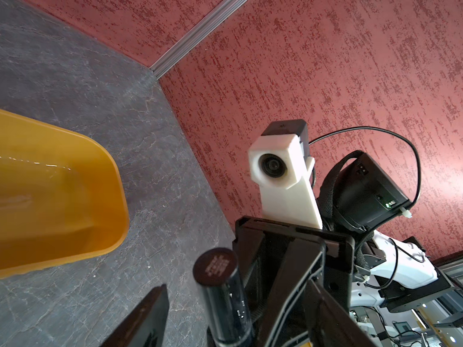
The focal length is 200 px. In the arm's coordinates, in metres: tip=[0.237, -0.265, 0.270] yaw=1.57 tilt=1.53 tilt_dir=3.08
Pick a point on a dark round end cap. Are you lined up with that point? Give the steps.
Dark round end cap: at (215, 266)
Where the gripper would land, going straight down: (236, 294)
Error right in the image ≈ -0.019 m
Error up in the image ≈ 0.002 m
Image right, in the arm's axes = (cos(yaw), sin(yaw)) = (cos(1.57), sin(1.57)) = (0.001, 1.000)
Image up, in the arm's axes = (-sin(yaw), cos(yaw)) = (-1.000, 0.001)
Move = error right * image right + error up * image up = -0.019 * (0.001, 1.000) + 0.002 * (-1.000, 0.001) = (-0.002, -0.019) m
Goal = tip + move = (0.237, -0.265) + (-0.002, -0.019) = (0.235, -0.284) m
Distance to move = sqrt((-0.002)^2 + (-0.019)^2) = 0.019 m
Lined up (within 0.02 m)? 0.019 < 0.02, so yes
